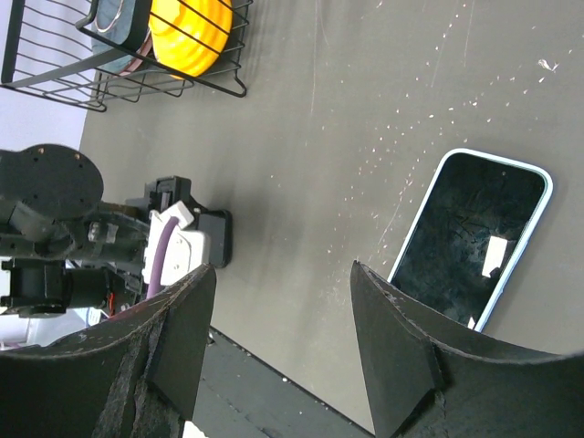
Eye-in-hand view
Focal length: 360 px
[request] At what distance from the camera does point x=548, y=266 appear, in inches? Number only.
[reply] 9.3
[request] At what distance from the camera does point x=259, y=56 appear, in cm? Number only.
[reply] 42.9
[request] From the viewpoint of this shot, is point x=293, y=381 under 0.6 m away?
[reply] Yes.
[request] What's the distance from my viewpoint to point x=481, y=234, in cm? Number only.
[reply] 25.2
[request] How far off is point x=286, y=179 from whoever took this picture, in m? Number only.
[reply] 0.383
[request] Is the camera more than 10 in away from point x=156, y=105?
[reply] Yes.
